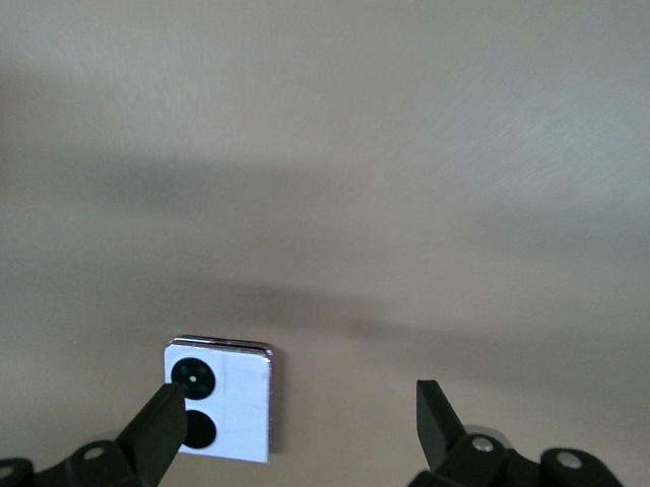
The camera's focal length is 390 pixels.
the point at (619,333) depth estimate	9.5 inches
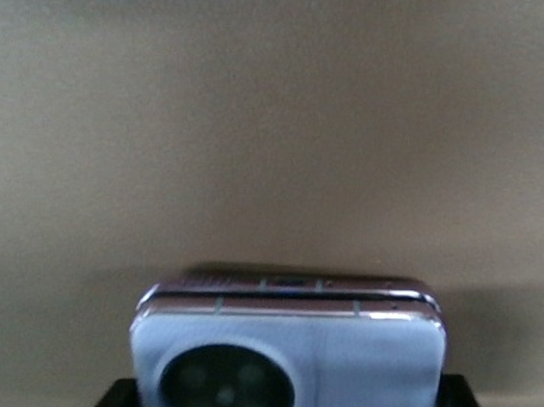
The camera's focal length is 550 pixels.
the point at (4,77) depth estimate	4.8 inches
